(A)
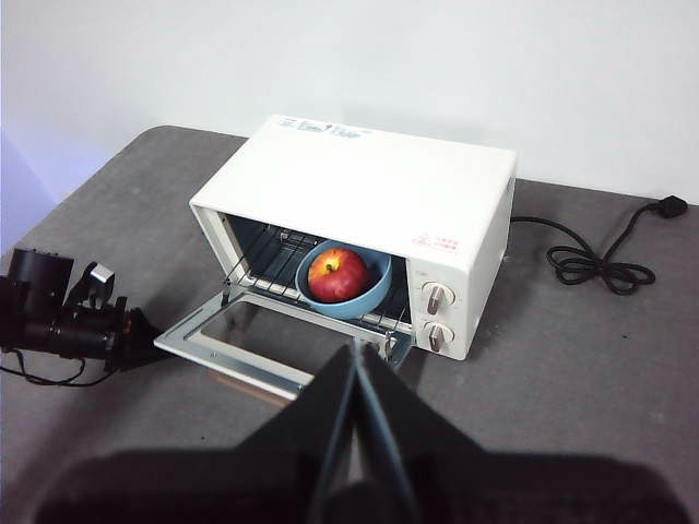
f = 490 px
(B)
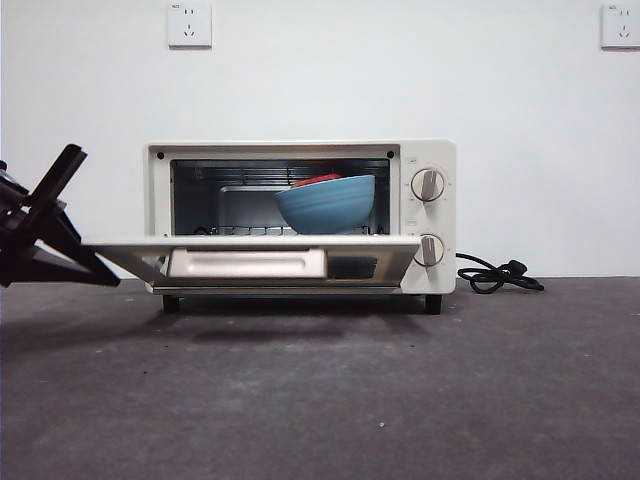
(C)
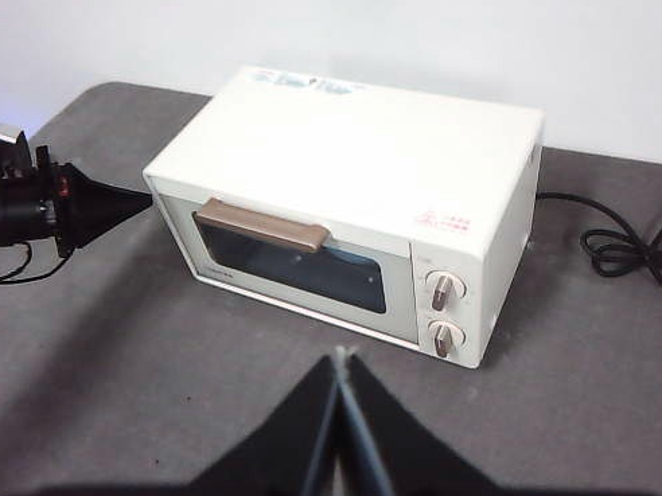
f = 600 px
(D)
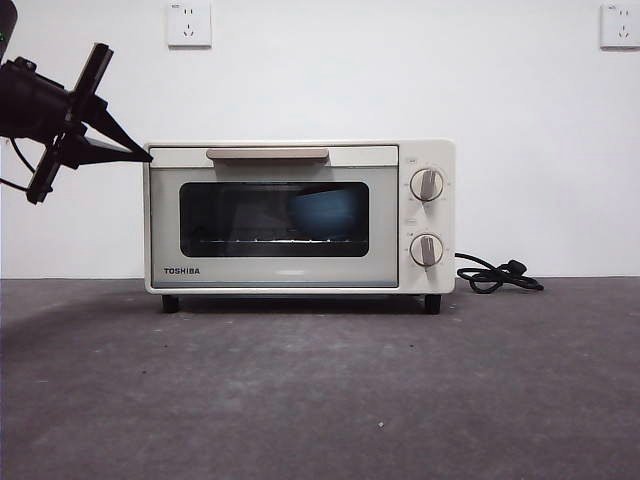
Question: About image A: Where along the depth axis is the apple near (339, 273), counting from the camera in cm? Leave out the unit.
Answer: 58.0

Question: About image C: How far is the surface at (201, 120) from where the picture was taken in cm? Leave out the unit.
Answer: 68.1

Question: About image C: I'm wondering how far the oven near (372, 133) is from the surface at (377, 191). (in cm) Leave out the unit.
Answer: 8.9

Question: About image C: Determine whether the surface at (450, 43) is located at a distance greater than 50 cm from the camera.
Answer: yes

